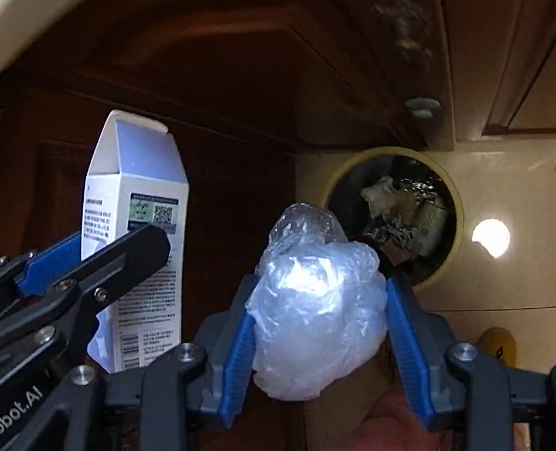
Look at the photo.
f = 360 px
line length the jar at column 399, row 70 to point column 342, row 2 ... no jar visible
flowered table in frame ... NO
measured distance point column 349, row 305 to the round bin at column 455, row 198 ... 466 millimetres
